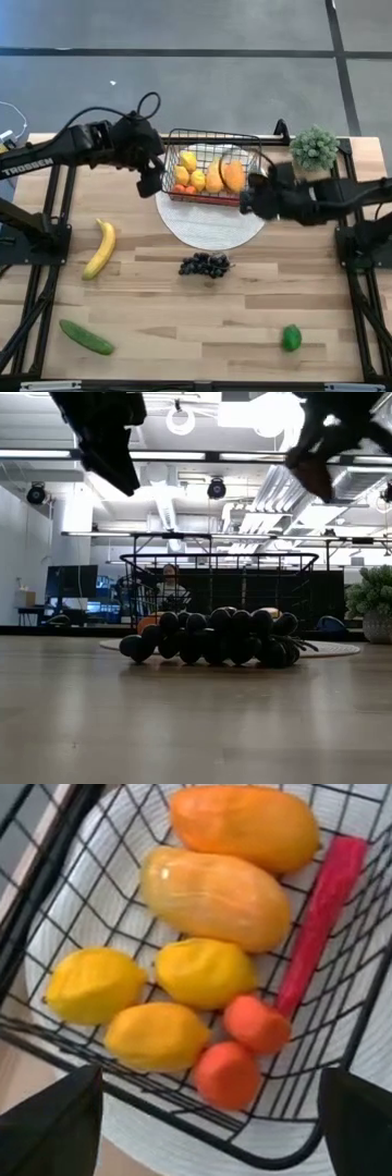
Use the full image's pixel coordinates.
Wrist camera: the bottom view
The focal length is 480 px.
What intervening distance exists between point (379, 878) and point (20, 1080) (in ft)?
1.017

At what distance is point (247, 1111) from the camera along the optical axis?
32.6 centimetres

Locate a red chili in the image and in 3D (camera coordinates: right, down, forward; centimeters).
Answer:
(319, 903), at (9.1, -5.6, 36.1)

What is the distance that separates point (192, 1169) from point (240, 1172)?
0.104 feet

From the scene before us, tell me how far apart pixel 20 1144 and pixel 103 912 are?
338 mm

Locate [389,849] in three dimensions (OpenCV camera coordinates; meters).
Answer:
(0.150, -0.100, 0.383)

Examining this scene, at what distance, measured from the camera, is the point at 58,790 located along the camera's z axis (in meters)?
0.434

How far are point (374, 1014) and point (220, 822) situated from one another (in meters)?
0.176

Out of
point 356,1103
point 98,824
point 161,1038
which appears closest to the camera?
point 356,1103

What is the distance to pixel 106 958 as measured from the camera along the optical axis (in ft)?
1.087

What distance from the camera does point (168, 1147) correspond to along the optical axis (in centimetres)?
32.3

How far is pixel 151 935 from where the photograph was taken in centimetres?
38.3

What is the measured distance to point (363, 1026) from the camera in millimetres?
216

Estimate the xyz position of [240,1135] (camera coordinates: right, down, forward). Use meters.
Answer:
(0.029, 0.105, 0.321)

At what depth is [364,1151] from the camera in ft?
0.282

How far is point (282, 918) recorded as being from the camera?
338 mm

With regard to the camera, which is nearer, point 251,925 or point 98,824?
point 251,925

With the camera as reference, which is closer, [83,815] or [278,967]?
[278,967]
